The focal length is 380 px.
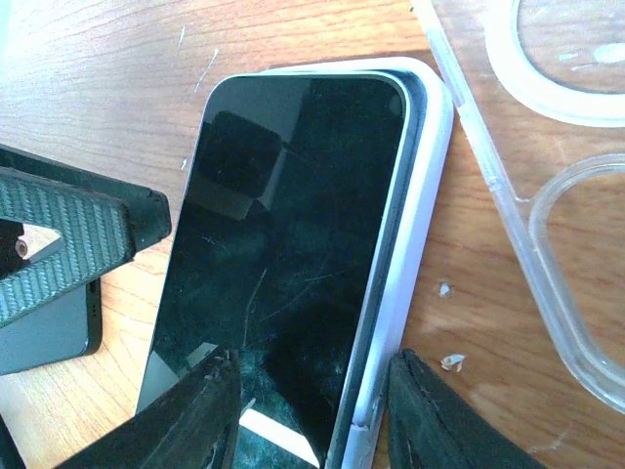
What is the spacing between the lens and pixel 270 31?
14.0cm

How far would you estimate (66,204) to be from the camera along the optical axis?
87 millimetres

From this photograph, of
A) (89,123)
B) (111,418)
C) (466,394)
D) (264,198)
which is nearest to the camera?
(466,394)

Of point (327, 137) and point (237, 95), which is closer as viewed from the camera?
point (327, 137)

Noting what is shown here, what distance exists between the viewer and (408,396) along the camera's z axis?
76 millimetres

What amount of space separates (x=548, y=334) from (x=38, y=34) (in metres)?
0.412

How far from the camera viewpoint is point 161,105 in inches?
7.22

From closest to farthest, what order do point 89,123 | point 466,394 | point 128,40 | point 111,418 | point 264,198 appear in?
point 466,394 < point 264,198 < point 111,418 < point 128,40 < point 89,123

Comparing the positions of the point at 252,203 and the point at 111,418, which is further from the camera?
the point at 111,418

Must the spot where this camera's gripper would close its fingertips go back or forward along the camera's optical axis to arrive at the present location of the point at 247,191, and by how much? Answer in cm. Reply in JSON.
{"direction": "forward", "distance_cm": 1.8}

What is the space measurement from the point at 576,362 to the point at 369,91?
0.074m

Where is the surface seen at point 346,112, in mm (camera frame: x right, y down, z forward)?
(9, -30, 97)

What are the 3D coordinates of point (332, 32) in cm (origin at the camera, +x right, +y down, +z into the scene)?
(0.7, -6.4, 12.2)

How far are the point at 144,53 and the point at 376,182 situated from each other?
0.563 feet

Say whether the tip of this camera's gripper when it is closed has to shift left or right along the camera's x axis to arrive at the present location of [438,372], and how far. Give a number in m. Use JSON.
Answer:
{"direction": "right", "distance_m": 0.029}

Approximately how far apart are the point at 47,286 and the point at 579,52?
0.424 ft

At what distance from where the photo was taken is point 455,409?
0.207 ft

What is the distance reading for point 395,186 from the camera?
0.289 feet

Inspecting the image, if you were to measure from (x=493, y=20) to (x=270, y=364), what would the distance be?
10.4 cm

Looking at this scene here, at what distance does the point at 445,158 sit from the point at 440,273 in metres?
0.029

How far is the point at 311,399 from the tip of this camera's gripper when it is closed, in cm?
1.0

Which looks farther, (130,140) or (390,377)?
(130,140)

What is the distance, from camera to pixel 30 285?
8.8 centimetres

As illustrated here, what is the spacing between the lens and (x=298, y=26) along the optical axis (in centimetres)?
13.2

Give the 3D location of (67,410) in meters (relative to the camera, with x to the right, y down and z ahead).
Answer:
(-0.140, 0.102, 0.217)

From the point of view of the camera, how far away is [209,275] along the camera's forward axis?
11.9 centimetres

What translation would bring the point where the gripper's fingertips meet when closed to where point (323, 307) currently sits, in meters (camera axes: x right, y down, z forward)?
(0.001, -0.014, 0.000)
